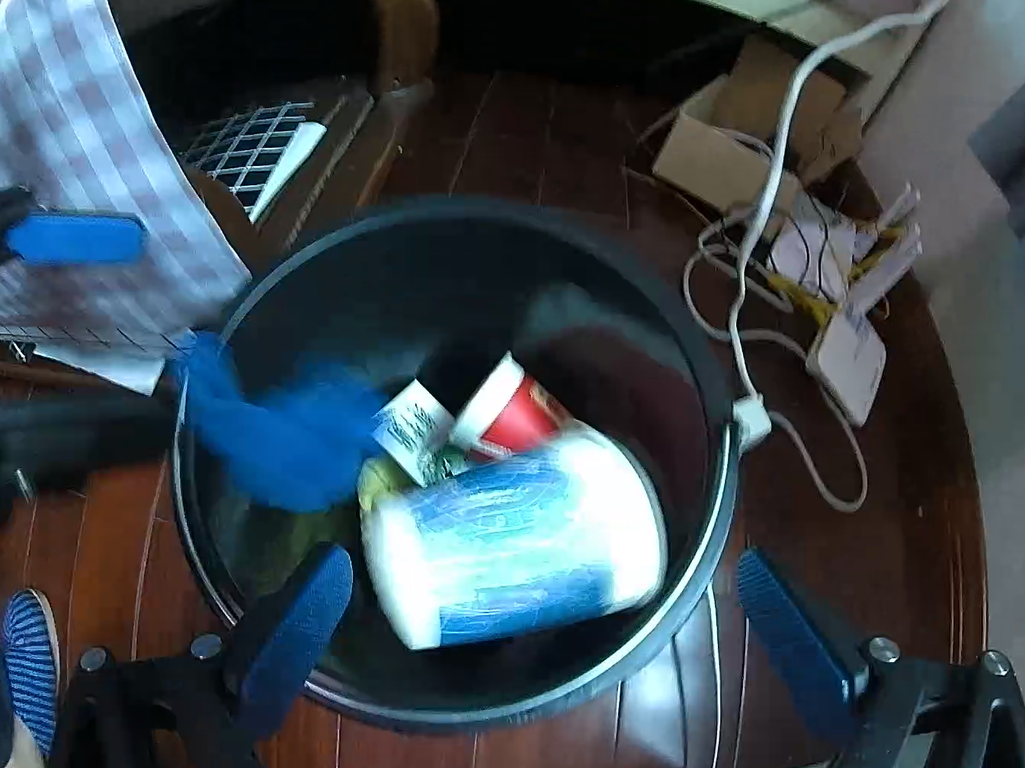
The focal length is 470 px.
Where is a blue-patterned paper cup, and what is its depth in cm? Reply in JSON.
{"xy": [515, 559], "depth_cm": 13.2}
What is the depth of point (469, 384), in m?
0.350
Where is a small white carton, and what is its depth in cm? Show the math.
Location: (412, 426)
Opposite edges: (395, 461), (446, 410)
Size in pixels = sqrt((446 - 395)^2 + (461 - 410)^2) = 72 px
Physical size: about 5.3 cm
Depth = focal length * physical size / size in pixels = 470 * 5.3 / 72 = 34.6 cm
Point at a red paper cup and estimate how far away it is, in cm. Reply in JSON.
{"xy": [511, 414], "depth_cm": 28.4}
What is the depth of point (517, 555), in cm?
13.3
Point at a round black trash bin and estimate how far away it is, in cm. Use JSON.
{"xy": [712, 513], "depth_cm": 16.8}
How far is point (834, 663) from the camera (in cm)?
6.1
